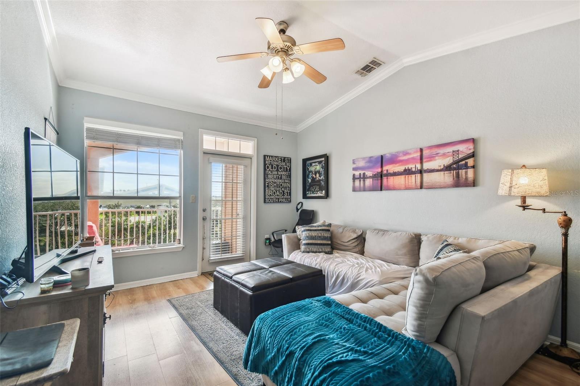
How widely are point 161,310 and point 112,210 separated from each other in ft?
5.27

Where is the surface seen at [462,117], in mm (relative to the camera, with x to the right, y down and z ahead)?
(1913, -843, 2756)

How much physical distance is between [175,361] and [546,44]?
4.14 meters

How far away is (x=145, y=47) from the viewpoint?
2.56m

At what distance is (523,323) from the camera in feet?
5.09

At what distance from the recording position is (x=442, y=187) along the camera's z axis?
2902 mm

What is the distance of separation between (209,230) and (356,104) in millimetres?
3167

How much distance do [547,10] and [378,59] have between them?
1.49m

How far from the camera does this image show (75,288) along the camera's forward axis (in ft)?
4.47

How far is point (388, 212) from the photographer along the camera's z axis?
3.49m

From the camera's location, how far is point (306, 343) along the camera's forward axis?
1262 millimetres

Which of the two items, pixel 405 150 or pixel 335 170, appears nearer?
pixel 405 150

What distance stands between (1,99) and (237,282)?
200 cm

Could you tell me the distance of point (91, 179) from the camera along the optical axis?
3.27m

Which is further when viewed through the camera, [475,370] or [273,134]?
[273,134]

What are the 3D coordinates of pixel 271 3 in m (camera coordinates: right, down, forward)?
(-0.16, -1.62, 2.13)

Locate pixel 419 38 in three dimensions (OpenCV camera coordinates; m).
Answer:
(1.42, -1.69, 2.71)

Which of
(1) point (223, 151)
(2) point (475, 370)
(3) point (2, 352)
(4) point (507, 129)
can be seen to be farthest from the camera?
(1) point (223, 151)

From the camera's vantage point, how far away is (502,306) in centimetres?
129

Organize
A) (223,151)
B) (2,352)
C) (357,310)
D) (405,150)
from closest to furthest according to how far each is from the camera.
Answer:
(2,352) → (357,310) → (405,150) → (223,151)

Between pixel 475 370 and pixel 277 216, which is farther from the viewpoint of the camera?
pixel 277 216

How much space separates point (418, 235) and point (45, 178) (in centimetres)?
341

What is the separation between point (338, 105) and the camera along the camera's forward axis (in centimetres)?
423
